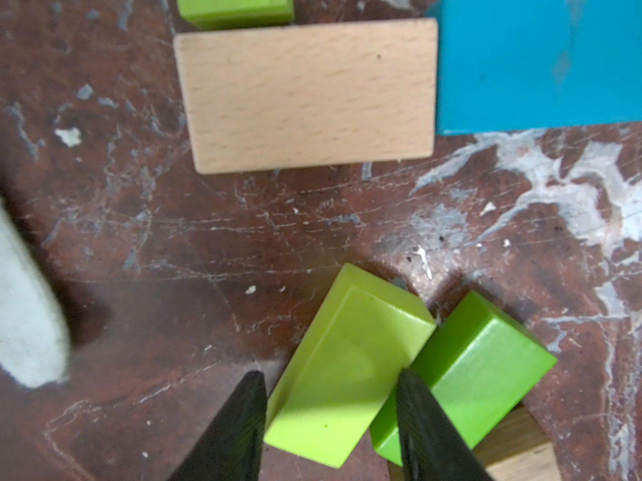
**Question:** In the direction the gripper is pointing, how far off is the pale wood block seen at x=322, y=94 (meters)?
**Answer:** 0.013 m

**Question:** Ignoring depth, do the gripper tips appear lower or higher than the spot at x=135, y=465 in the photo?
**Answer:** higher

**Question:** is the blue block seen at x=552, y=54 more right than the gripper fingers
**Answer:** yes

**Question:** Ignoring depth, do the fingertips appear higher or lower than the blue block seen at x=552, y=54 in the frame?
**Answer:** lower

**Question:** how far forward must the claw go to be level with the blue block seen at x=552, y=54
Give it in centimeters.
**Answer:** 1.8 cm

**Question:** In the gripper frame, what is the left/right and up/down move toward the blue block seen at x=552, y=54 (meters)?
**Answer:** right by 0.053 m, up by 0.088 m

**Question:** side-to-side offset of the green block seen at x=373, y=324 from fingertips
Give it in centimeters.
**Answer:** right by 1.2 cm

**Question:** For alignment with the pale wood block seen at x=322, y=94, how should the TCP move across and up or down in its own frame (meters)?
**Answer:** left by 0.002 m, up by 0.080 m

